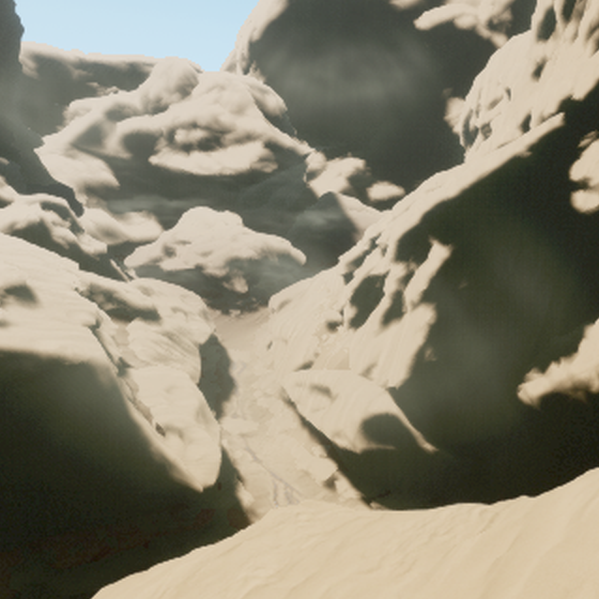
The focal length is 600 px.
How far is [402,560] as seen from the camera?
37.2 ft

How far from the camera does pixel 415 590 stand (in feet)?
30.7

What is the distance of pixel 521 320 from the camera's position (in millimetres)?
31938

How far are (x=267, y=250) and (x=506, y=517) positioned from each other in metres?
60.1

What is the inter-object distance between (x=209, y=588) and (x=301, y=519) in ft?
11.4

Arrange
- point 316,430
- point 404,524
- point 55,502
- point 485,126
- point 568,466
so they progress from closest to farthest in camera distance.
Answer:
point 404,524
point 55,502
point 568,466
point 316,430
point 485,126

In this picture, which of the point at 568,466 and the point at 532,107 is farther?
the point at 532,107

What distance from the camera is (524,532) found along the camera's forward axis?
31.0 feet

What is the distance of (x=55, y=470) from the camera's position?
86.1 feet

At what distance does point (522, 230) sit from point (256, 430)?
71.5ft

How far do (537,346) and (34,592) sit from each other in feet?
88.5

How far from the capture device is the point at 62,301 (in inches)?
1346

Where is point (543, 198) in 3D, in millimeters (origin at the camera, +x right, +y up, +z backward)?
(13557, 5310, -33422)

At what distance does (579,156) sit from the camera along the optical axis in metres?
33.5

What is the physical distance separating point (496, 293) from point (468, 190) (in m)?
5.87

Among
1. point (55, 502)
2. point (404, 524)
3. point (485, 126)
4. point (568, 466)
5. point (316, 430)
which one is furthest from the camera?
point (485, 126)

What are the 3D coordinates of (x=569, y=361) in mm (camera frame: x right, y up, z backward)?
(13249, -3112, -28093)

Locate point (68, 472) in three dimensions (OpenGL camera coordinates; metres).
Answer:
(-9.98, -7.73, -26.35)

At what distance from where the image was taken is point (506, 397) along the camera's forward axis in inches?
1195

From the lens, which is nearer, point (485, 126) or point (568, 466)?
point (568, 466)

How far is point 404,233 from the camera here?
3697 centimetres

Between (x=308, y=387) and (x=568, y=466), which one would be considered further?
(x=308, y=387)

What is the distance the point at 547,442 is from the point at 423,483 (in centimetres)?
790
